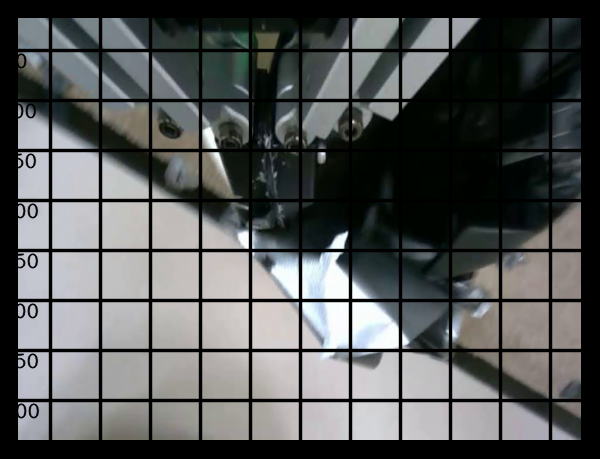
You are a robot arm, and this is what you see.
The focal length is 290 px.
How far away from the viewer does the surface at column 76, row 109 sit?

19.8in

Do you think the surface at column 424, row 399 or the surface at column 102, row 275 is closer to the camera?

the surface at column 102, row 275

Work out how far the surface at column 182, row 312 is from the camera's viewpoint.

15.7in

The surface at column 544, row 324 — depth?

24.2in

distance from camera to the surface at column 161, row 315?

15.1in

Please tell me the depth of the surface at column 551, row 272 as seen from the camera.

21.9in

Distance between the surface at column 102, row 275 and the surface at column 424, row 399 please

21.8in

